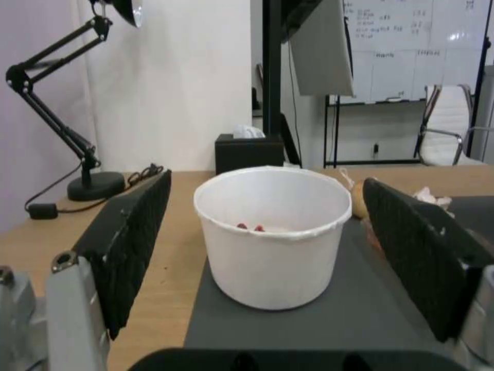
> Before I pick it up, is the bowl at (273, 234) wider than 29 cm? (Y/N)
N
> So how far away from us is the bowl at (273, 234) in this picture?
26.4 cm
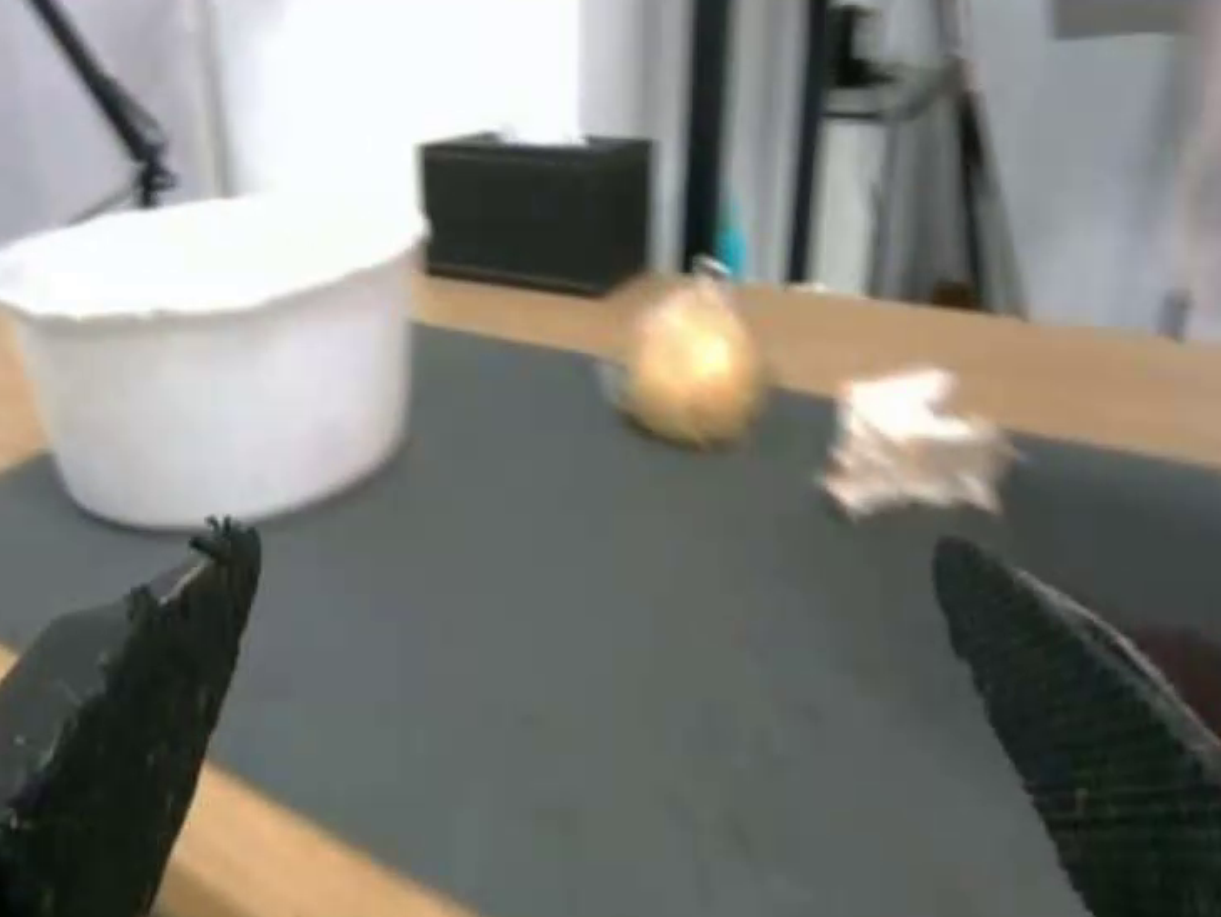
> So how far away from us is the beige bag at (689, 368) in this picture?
45.7 cm
